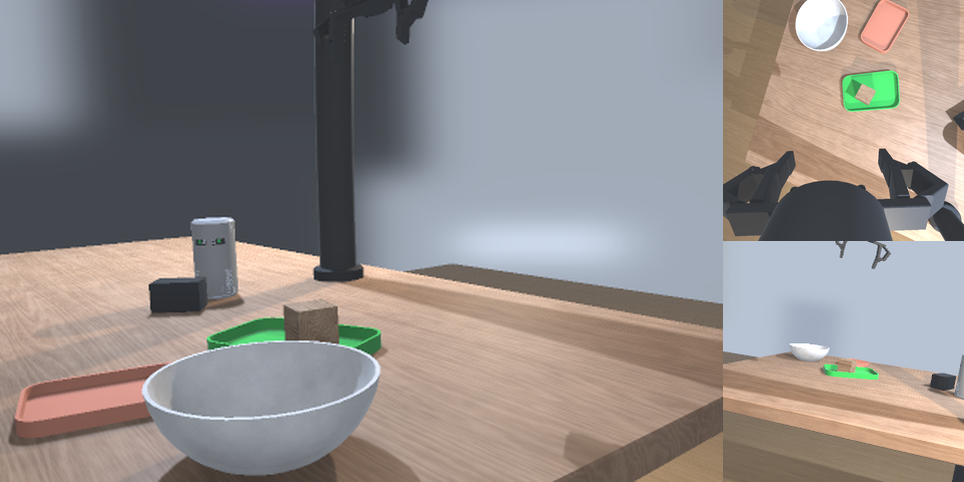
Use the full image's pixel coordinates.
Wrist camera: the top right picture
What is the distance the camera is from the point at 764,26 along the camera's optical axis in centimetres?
150.9

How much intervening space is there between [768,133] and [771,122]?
0.042m

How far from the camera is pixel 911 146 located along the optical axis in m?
0.430

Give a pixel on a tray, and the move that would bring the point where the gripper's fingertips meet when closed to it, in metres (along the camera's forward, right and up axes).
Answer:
(877, 82), offset (0.298, 0.113, 0.158)

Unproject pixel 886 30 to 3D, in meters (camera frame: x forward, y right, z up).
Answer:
(0.426, 0.134, 0.276)

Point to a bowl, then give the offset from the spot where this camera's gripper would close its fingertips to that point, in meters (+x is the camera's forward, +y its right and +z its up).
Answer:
(821, 24), offset (0.321, -0.065, 0.352)

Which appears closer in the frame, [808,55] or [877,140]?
[877,140]

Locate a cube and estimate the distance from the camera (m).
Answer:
(865,94), 0.401 m

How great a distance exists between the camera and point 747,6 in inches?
60.44

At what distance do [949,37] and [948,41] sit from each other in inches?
0.45

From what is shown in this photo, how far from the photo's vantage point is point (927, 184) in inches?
3.68

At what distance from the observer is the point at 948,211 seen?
1.280 feet

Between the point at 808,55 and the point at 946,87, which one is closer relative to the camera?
the point at 946,87

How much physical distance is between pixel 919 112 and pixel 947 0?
331mm

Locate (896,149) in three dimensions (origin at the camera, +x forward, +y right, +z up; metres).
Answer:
(0.438, 0.171, -0.093)

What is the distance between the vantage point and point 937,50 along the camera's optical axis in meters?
0.405

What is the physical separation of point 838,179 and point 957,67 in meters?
0.509

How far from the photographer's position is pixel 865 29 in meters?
0.437

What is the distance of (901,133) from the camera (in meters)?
0.433
